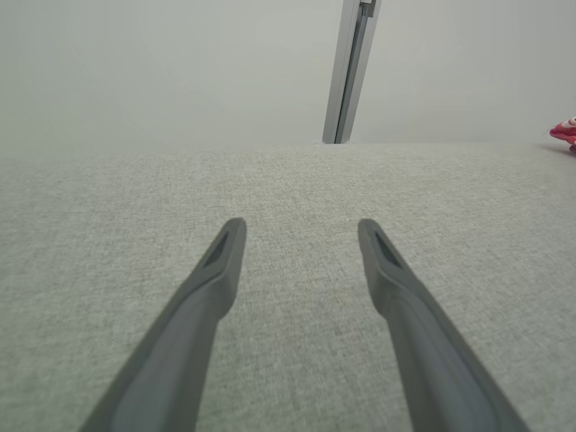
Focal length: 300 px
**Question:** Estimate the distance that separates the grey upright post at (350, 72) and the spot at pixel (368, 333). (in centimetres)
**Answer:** 53.9 cm

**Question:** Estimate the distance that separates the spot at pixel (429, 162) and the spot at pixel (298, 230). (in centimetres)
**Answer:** 16.3 cm

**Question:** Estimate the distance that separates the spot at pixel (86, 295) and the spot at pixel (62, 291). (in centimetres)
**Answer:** 1.1 cm

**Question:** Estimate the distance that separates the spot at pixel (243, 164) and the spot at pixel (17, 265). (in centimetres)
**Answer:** 15.0 cm

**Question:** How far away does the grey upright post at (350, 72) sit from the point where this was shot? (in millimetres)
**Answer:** That's 541 mm.

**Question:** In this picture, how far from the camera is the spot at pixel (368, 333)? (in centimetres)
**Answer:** 11.6 cm from the camera.

